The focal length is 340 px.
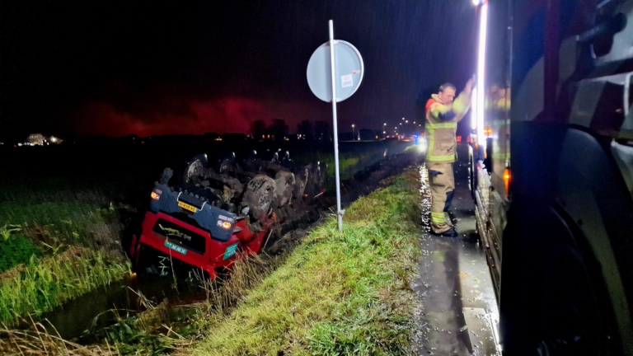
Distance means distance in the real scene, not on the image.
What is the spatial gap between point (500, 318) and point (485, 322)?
2.48ft

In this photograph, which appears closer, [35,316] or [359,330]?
[359,330]

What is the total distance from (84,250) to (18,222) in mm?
1734

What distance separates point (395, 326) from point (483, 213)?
1.47 meters

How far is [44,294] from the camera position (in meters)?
5.12

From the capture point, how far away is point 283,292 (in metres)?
3.48

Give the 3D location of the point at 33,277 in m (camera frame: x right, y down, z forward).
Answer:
(-4.25, 1.49, 5.16)

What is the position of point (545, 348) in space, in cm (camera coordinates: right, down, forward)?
(131, 98, 196)

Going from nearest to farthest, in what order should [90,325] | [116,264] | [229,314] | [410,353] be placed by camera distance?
[410,353] < [229,314] < [90,325] < [116,264]

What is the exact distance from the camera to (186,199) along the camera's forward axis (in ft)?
15.4

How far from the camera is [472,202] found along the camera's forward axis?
6.94 meters

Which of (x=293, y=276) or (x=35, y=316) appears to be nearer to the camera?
(x=293, y=276)

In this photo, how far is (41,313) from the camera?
4941 millimetres

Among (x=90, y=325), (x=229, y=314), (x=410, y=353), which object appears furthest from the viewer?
(x=90, y=325)

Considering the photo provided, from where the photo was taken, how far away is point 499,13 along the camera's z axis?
90.7 inches

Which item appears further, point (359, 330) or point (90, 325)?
point (90, 325)

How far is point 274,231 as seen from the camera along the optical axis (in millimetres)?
6348

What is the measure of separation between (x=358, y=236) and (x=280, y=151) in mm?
5352

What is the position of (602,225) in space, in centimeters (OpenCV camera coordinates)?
(102, 17, 123)

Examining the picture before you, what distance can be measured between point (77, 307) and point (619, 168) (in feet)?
21.2

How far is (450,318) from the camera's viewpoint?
9.70ft

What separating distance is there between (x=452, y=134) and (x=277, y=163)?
4140mm

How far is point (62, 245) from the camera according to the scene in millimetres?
6043
